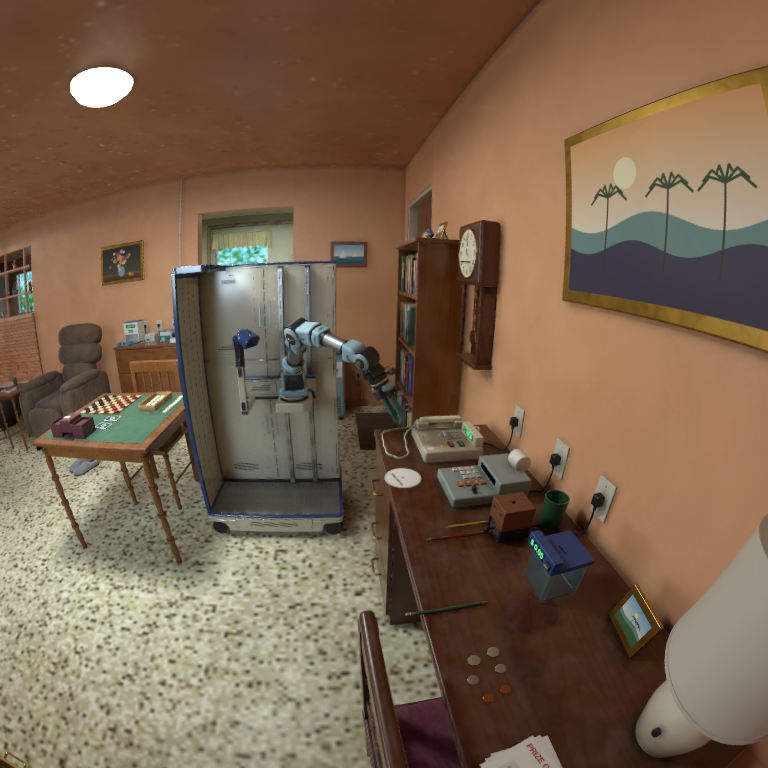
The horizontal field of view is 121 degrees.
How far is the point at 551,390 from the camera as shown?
1.08 meters

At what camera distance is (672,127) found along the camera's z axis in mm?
435

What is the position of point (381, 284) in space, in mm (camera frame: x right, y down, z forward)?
(-25, -991, 3523)

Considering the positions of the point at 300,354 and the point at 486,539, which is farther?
the point at 300,354

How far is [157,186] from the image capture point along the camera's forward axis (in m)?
2.87

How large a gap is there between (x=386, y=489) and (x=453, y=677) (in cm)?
73.7

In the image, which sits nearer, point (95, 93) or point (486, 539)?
point (486, 539)

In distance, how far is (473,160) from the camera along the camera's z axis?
1.55 m

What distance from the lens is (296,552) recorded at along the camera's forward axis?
175.9 centimetres

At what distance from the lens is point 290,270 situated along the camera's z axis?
176.4 cm

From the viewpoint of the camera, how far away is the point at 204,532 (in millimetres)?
1823

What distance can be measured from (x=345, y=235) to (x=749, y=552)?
11.803ft

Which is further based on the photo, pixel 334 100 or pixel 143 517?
pixel 143 517

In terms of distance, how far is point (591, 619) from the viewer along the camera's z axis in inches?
22.26

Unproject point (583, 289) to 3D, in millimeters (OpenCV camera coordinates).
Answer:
(537, -254, 854)

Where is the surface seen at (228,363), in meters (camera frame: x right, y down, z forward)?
(-0.853, -0.112, 1.865)

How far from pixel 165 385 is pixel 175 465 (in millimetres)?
977

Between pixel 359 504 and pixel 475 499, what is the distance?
1.36 metres

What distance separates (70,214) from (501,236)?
14.820 feet

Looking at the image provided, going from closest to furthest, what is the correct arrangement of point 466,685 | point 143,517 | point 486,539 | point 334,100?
point 466,685
point 486,539
point 334,100
point 143,517

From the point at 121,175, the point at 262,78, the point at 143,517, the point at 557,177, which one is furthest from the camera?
the point at 121,175

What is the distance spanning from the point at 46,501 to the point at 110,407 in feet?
3.79

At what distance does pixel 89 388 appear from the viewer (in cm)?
259.2
